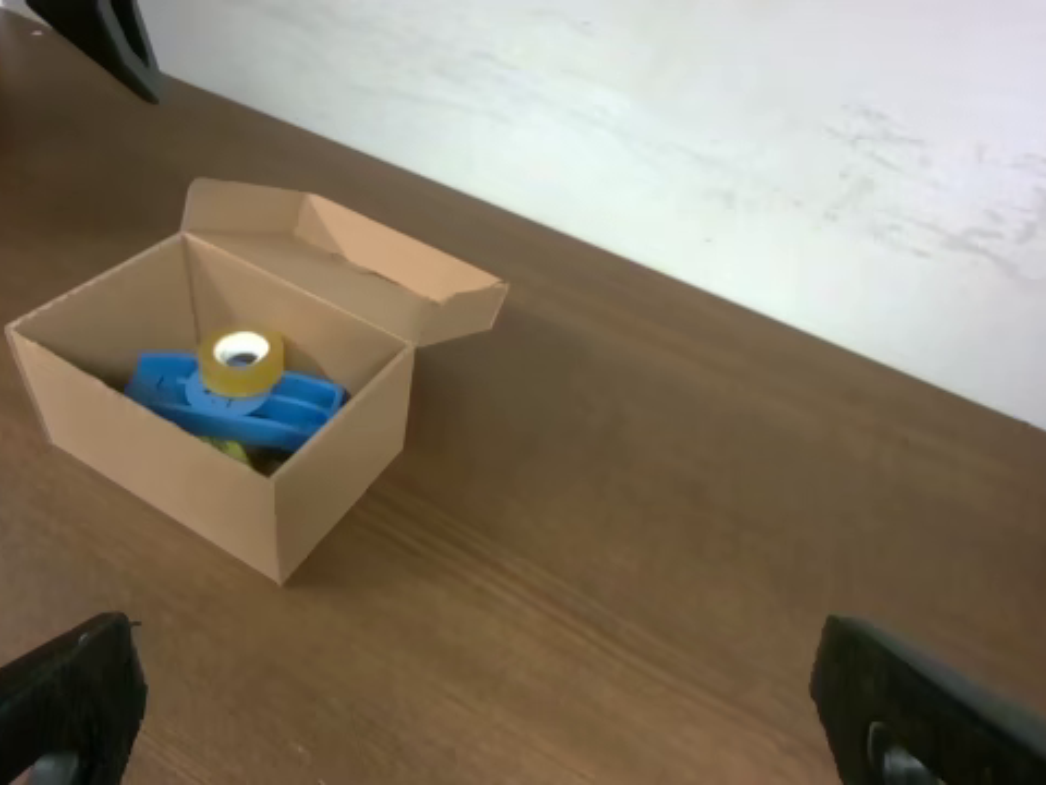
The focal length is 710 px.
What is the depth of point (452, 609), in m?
0.43
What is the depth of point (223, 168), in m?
0.74
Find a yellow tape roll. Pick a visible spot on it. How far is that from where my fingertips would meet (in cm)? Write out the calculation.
Where the fingertips would meet: pixel (482, 649), depth: about 9.5 cm
Yellow tape roll: pixel (240, 352), depth: about 47.8 cm
Ahead = object depth - fingertip depth = 47.8 - 9.5 = 38.3 cm
Right of the fingertips: about -16.4 cm
Down from the fingertips: about -6.0 cm
Straight-line distance = sqrt(ahead^2 + right^2 + down^2) = sqrt(38.3^2 + (-16.4)^2 + (-6.0)^2) = 42.1 cm
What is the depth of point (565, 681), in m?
0.41
